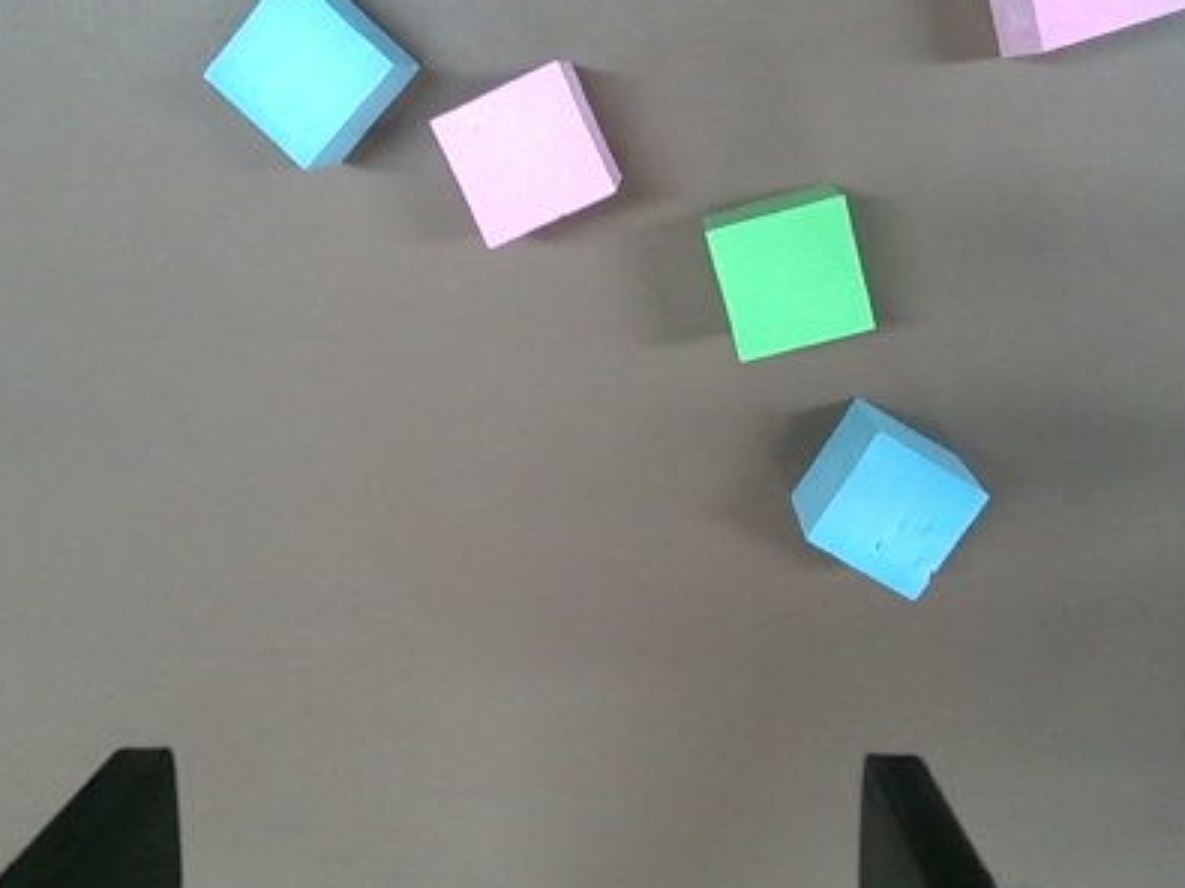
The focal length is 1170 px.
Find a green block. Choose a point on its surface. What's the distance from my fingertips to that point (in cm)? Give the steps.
Where the fingertips would meet: at (518, 821), depth ≈ 16.4 cm
Green block: at (784, 250), depth ≈ 49.7 cm
Forward = object depth - fingertip depth = 49.7 - 16.4 = 33.3 cm
Right of the fingertips ≈ 9.3 cm
Down from the fingertips ≈ -11.8 cm
Total distance = sqrt(forward^2 + right^2 + down^2) = sqrt(33.3^2 + 9.3^2 + (-11.8)^2) = 36.5 cm
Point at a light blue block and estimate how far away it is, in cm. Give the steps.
Location: (313, 67)
Opposite edges: (252, 16), (370, 123)
Apparent size = sqrt((370 - 252)^2 + (123 - 16)^2) = 159 px
Actual size ≈ 6.5 cm
Distance = focal length * actual size / apparent size = 1170 * 6.5 / 159 = 47.8 cm
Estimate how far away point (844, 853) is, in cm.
63.8
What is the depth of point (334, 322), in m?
0.581
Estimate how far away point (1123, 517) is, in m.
0.582
